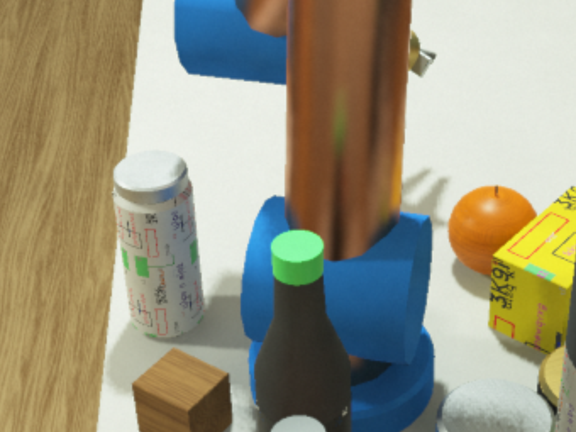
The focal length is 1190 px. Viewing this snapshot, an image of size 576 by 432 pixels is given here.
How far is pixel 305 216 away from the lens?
0.816 metres

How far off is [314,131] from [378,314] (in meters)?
0.133

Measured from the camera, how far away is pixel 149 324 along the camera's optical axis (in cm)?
96.9

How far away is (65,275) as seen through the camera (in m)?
2.445

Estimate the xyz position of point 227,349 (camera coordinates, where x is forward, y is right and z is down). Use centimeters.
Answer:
(96.8, -4.8, 10.7)

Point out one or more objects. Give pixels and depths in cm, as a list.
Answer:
- jar [158,243]: 92.0 cm

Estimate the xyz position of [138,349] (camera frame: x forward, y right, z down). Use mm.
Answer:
(973, -119, 107)

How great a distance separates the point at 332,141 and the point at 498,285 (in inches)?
9.29

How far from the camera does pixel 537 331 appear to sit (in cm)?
93.8

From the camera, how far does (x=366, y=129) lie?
779 millimetres

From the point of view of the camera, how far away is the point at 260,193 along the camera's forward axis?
1.145m

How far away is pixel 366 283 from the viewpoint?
81.3 cm

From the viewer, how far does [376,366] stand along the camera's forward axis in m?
0.876

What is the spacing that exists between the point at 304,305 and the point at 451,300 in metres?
0.331
